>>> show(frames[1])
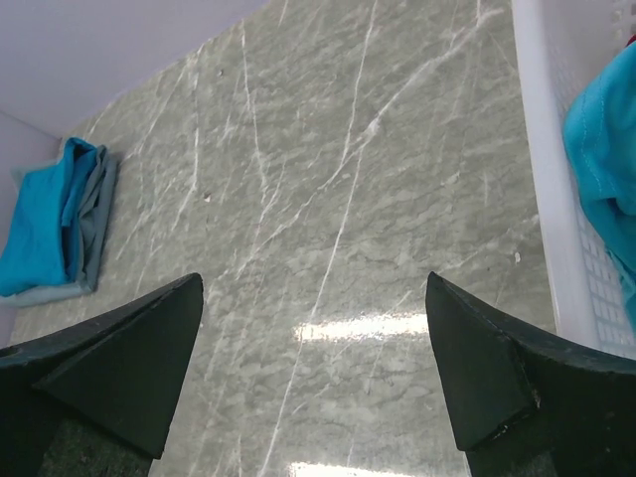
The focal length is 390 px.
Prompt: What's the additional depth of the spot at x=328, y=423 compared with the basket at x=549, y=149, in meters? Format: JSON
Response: {"value_m": 0.134}

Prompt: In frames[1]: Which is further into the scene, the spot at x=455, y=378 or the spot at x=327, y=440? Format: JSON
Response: {"value": "spot at x=327, y=440"}

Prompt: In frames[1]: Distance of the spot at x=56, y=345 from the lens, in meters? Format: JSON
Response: {"value_m": 0.080}

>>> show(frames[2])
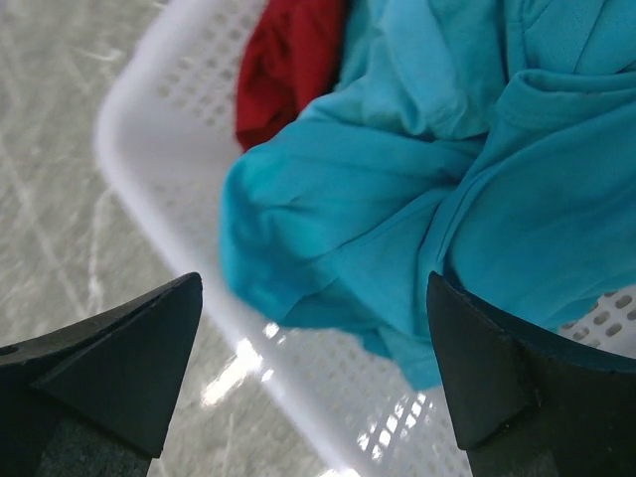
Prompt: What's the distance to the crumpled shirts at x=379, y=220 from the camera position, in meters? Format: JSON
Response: {"value_m": 0.206}

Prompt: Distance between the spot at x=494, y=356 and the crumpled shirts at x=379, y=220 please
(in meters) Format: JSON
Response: {"value_m": 0.123}

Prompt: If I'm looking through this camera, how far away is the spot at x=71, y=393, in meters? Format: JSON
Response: {"value_m": 0.075}

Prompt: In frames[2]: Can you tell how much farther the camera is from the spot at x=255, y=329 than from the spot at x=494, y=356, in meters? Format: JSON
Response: {"value_m": 0.111}

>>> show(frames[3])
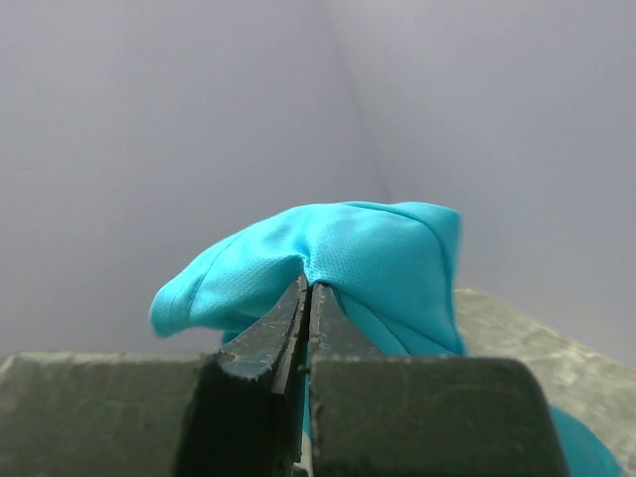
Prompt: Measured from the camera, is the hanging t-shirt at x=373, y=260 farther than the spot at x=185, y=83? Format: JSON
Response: {"value": false}

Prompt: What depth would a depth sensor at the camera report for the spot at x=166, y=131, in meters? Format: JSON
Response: {"value_m": 0.663}

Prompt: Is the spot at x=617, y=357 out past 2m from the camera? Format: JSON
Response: {"value": false}

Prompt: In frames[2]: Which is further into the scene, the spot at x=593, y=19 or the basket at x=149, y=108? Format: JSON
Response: {"value": "basket at x=149, y=108"}

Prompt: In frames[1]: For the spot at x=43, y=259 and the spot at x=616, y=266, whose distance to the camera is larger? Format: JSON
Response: {"value": "spot at x=43, y=259"}

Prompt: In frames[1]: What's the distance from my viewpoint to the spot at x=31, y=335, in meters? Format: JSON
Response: {"value_m": 0.660}

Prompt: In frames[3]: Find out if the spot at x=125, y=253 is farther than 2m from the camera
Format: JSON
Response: {"value": false}

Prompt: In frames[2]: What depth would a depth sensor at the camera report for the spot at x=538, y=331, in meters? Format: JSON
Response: {"value_m": 0.091}

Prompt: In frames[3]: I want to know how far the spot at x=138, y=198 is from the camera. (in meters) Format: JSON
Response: {"value_m": 0.675}

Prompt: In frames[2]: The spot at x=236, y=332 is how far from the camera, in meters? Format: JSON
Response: {"value_m": 0.198}

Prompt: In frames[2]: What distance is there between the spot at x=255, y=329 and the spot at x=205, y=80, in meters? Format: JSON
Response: {"value_m": 0.151}

